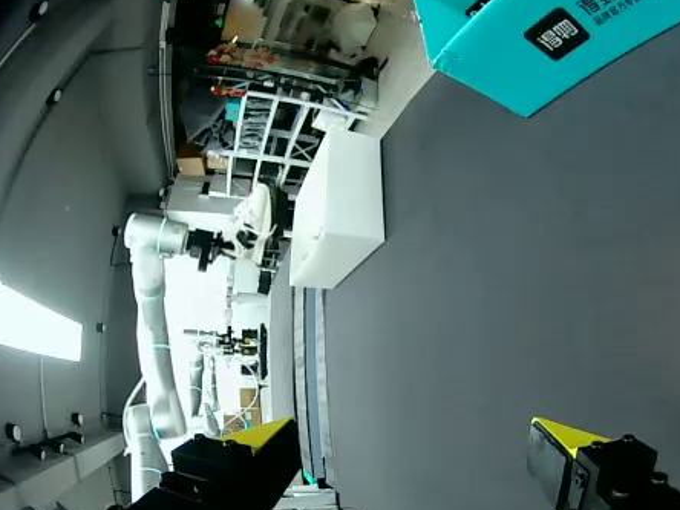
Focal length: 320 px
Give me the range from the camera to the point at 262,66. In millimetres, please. roughly 2998 mm
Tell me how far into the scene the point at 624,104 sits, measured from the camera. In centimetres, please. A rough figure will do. roughly 21 cm
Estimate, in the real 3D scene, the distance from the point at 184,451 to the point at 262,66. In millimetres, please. roughly 3703 mm
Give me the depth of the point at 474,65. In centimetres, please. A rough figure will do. roughly 29 cm
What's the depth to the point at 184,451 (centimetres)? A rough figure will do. roughly 7 cm
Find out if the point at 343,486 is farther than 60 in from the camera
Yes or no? no
